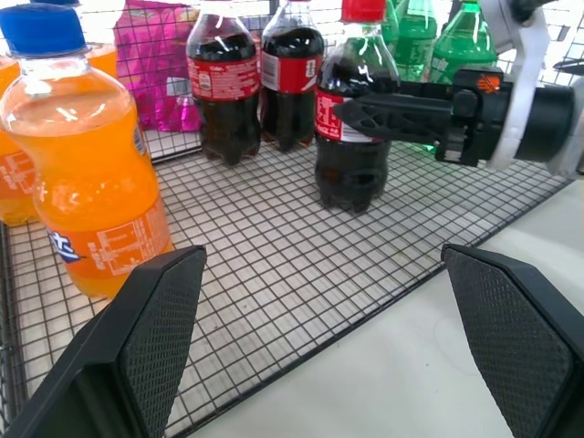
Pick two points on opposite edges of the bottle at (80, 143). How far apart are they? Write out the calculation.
Real span ~ 5.0 cm
Edge pixels: (33, 163), (136, 120)
Span in pixels = sqrt((136 - 33)**2 + (163 - 120)**2) = 112 px
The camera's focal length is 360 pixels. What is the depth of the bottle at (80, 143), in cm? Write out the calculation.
Depth = focal length * real span / span in pixels = 360 * 5.0 / 112 = 16.1 cm
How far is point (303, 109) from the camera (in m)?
0.348
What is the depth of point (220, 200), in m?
0.313
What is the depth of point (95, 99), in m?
0.160
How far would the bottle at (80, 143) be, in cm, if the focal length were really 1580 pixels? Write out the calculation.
Depth = focal length * real span / span in pixels = 1580 * 5.0 / 112 = 70.5 cm
